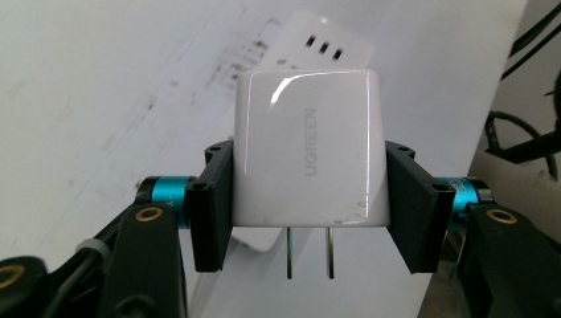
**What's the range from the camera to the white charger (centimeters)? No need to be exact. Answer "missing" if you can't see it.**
10 cm

